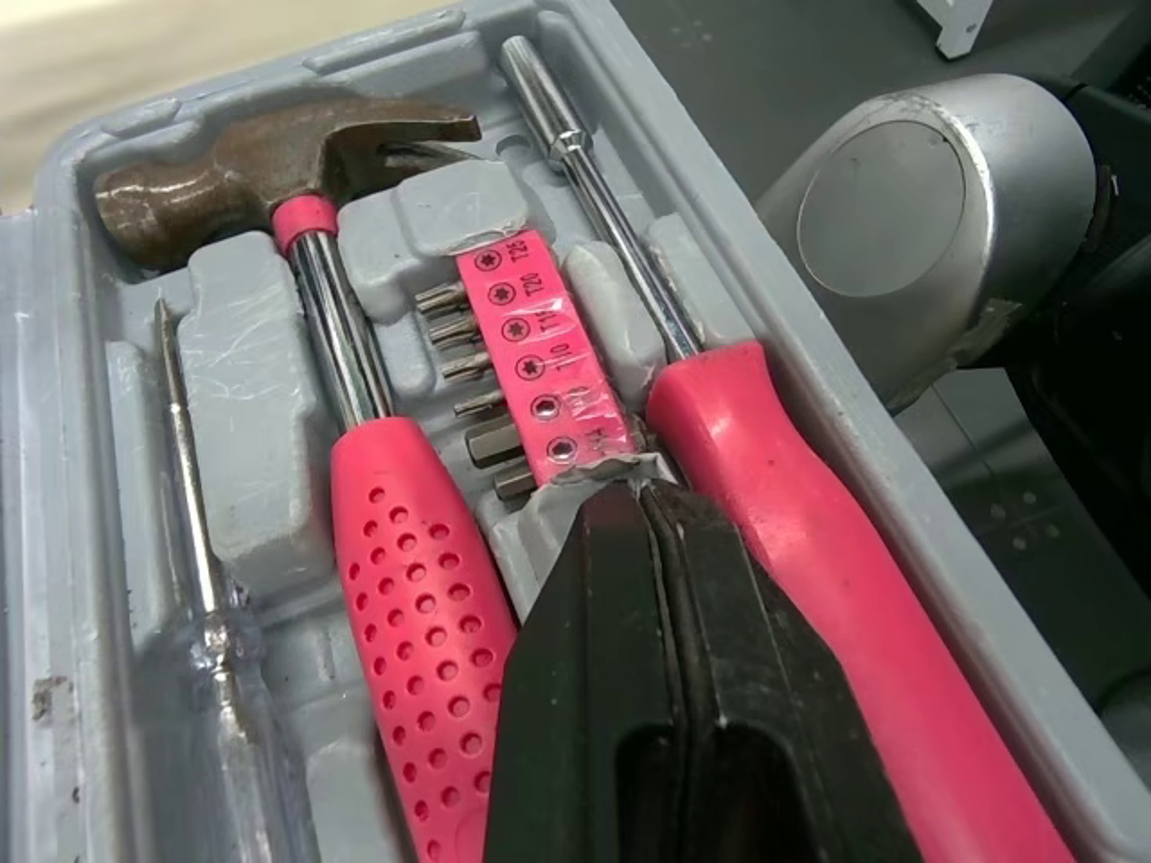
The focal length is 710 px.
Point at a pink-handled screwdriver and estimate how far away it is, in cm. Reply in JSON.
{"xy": [964, 795], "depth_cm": 7.6}
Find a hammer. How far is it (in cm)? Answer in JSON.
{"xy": [428, 615], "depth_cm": 9.4}
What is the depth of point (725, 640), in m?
0.063
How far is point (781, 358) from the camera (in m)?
0.110
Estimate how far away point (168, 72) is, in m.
0.164
